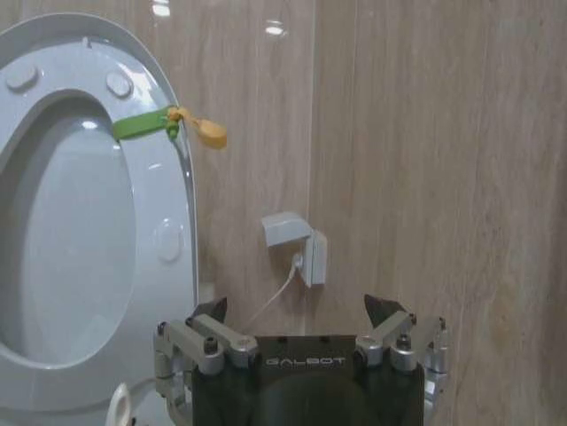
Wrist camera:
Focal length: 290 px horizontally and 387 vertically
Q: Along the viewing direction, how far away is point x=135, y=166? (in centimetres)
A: roughly 41.8 centimetres
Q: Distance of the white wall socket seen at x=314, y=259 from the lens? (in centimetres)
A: roughly 70.8 centimetres
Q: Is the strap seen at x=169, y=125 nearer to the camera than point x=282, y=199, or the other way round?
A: the strap seen at x=169, y=125
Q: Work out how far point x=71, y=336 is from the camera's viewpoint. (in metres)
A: roughly 0.423 metres
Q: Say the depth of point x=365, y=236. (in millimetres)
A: roughly 555 millimetres
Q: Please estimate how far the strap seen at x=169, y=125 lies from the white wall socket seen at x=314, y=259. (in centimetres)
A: roughly 41.0 centimetres
